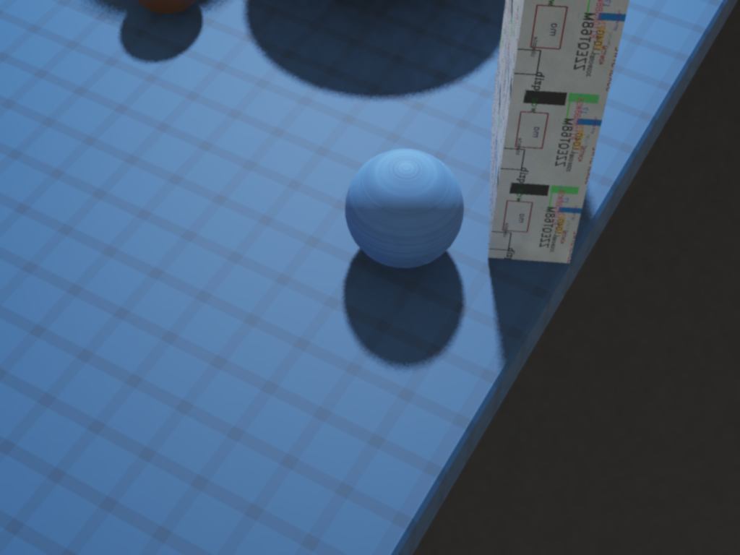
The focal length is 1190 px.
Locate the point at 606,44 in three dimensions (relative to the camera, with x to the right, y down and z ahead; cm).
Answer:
(8.8, -8.7, 44.4)

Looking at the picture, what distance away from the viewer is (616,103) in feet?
2.01

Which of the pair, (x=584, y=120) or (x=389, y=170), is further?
(x=389, y=170)

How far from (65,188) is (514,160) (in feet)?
0.72

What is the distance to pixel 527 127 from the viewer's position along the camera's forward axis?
0.48 meters

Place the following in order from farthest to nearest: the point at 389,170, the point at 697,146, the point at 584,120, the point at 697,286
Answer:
1. the point at 697,146
2. the point at 697,286
3. the point at 389,170
4. the point at 584,120

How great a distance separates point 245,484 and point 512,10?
224mm

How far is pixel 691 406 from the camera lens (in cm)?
129.3

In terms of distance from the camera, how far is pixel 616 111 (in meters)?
0.61

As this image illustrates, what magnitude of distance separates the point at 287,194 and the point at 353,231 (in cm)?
6.2

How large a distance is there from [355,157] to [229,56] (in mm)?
99

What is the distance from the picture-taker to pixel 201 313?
20.82 inches

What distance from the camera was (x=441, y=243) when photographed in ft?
1.70

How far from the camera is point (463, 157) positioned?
0.59 m

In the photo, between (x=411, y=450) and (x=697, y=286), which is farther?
(x=697, y=286)

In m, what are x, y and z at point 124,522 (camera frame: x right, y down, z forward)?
(-0.096, 0.096, 0.467)

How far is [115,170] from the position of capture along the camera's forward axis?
581mm

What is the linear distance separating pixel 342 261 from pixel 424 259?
44 mm

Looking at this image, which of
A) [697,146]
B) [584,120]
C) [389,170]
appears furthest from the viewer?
[697,146]

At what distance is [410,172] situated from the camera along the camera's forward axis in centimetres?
51.0

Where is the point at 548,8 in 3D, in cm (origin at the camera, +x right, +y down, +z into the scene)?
(6.5, -9.8, 43.3)

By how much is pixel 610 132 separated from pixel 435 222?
5.44 inches

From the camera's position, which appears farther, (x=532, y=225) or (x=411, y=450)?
(x=532, y=225)
